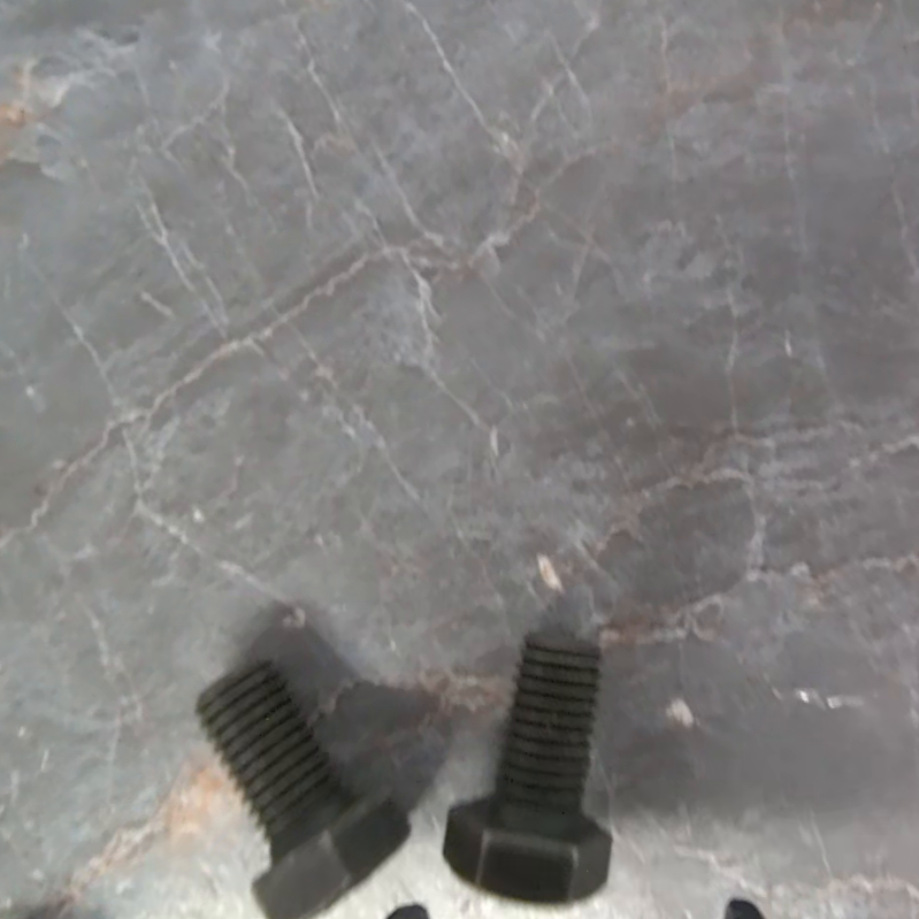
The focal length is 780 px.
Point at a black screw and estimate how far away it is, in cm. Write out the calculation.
Position in the image: (331, 834)
Endpoints: (204, 692), (351, 887)
Apparent span = √((351 - 204)² + (887 - 692)²) = 244 px
Real span ≈ 3.4 cm
Depth = focal length × real span / apparent span = 780 × 3.4 / 244 = 10.9 cm
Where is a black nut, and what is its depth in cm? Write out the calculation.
Position in the image: (538, 858)
Endpoints: (445, 837), (608, 868)
Apparent span = √((608 - 445)² + (868 - 837)²) = 166 px
Real span ≈ 2.3 cm
Depth = focal length × real span / apparent span = 780 × 2.3 / 166 = 10.8 cm
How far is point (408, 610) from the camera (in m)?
0.12
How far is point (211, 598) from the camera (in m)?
0.12
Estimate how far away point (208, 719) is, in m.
0.11
